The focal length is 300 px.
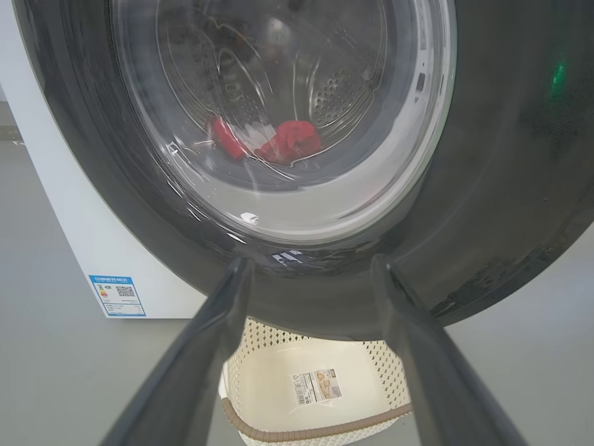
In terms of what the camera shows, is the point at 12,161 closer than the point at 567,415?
No

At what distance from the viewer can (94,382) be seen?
45.5 cm

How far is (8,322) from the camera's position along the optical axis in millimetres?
512

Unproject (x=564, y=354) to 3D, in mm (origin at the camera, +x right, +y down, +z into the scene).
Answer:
(614, 300, 628)

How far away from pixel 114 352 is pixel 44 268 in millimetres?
264

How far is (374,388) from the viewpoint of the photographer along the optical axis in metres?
0.51

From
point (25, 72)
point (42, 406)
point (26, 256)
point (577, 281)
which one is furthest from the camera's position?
point (577, 281)

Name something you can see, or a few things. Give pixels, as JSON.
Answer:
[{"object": "door", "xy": [535, 155]}]

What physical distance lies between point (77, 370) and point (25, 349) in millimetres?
101

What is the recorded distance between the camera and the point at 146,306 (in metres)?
0.51

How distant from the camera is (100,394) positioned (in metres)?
0.44

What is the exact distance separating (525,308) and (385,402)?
0.51 m

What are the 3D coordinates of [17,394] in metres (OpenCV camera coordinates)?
(-0.409, 0.250, 0.425)

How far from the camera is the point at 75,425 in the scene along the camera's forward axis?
1.327 ft

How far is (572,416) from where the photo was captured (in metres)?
0.51

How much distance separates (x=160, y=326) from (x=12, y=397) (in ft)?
0.72

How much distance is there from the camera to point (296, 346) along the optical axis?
55.4cm

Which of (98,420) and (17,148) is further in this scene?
(17,148)
